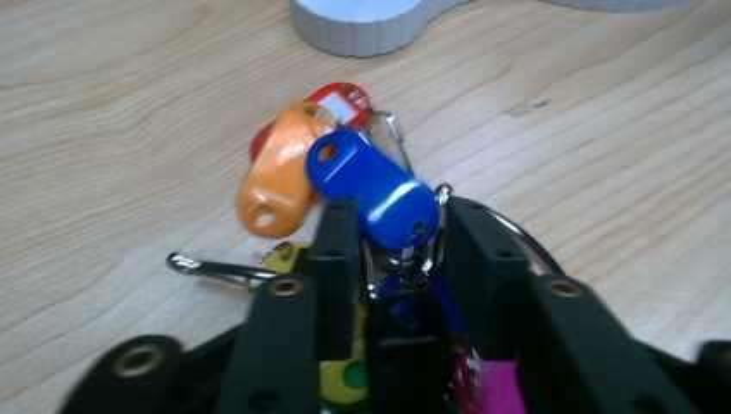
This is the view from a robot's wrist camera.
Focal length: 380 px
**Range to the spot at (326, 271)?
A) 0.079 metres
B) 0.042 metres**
A)

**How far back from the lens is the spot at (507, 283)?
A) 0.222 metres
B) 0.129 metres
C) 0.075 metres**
C)

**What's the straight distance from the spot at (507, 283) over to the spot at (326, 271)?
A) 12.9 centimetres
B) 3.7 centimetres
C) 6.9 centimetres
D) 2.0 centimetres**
B)

